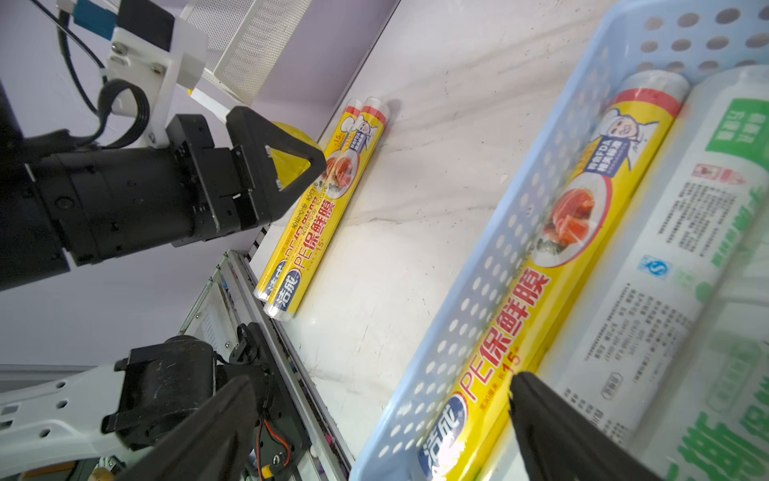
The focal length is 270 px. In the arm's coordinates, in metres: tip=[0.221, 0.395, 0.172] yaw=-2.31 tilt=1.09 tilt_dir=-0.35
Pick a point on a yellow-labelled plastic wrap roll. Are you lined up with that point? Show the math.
Yellow-labelled plastic wrap roll: pixel (468, 426)
Going straight down, the gripper lands at: (482, 392)
Error right in the picture ≈ -0.012 m
Error up in the picture ≈ -0.018 m
Picture right, in the arm's axes = (cos(yaw), sin(yaw)) = (cos(-2.31), sin(-2.31)) = (-0.674, -0.739)
Picture up, in the arm's axes = (-sin(yaw), cos(yaw)) = (0.739, -0.674)
Move = error right × picture right + error up × picture up = -0.012 × (-0.674, -0.739) + (-0.018) × (0.739, -0.674) = (-0.005, 0.021) m
Goal = tip + move = (0.221, 0.395) + (-0.005, 0.021) = (0.216, 0.416) m
Length of the move = √((-0.005)² + 0.021²) = 0.022 m
Lined up (within 0.02 m)? 0.022 ≥ 0.02, so no
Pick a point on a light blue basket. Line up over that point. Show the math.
Light blue basket: pixel (695, 37)
Going straight down, the gripper lands at: (482, 392)
Error right in the picture ≈ 0.162 m
Error up in the picture ≈ 0.172 m
Picture right, in the arm's axes = (cos(yaw), sin(yaw)) = (cos(-2.31), sin(-2.31)) = (-0.674, -0.739)
Picture up, in the arm's axes = (-sin(yaw), cos(yaw)) = (0.739, -0.674)
Move = error right × picture right + error up × picture up = 0.162 × (-0.674, -0.739) + 0.172 × (0.739, -0.674) = (0.018, -0.236) m
Goal = tip + move = (0.221, 0.395) + (0.018, -0.236) = (0.239, 0.159) m
Length of the move = √(0.018² + (-0.236)²) = 0.237 m
Already lined up (within 0.02 m)? 0.237 ≥ 0.02, so no
